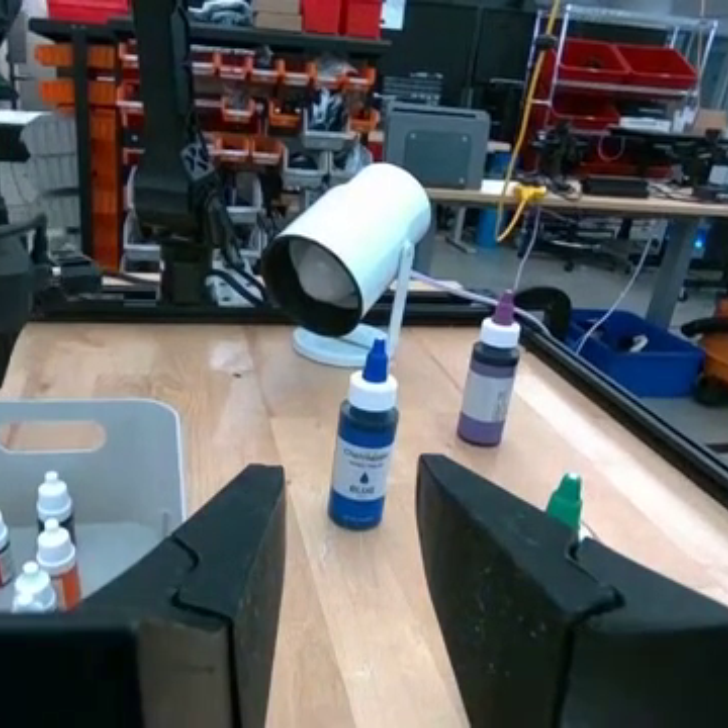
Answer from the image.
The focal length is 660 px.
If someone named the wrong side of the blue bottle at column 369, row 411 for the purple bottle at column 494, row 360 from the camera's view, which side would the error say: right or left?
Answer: Left
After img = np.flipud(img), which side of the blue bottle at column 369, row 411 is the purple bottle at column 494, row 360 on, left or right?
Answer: Right
